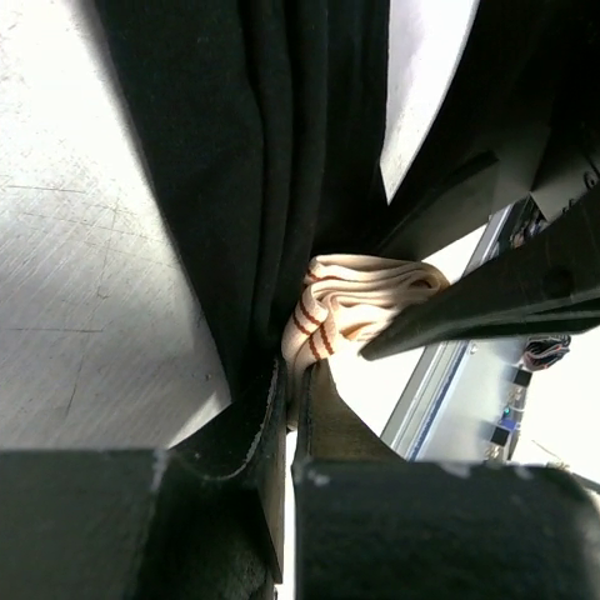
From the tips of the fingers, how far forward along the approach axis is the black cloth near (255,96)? About 3.2 cm.
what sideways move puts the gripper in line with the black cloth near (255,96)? Left: 1.1 cm.
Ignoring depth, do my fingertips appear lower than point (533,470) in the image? No.
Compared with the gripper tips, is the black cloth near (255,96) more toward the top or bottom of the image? Top.
